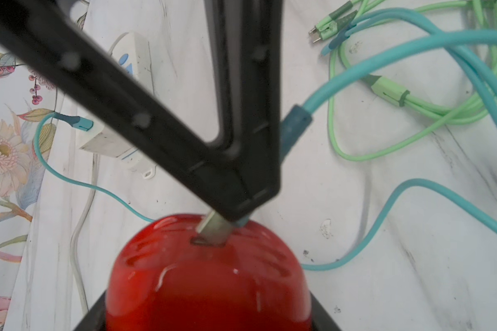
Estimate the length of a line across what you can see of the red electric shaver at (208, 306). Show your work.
Real size ≈ 5.1 cm
Opposite edges: (107, 306), (311, 306)
Size in the image = 311 − 107 = 204 px
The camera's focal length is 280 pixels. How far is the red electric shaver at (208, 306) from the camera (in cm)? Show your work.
Depth = focal length × real size ÷ size in the image = 280 × 5.1 ÷ 204 = 7.0 cm
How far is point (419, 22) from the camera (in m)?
0.20
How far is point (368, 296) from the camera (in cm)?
18.6
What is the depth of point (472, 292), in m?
0.16
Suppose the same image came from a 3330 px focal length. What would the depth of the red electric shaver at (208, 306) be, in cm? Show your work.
Depth = focal length × real size ÷ size in the image = 3330 × 5.1 ÷ 204 = 83.2 cm
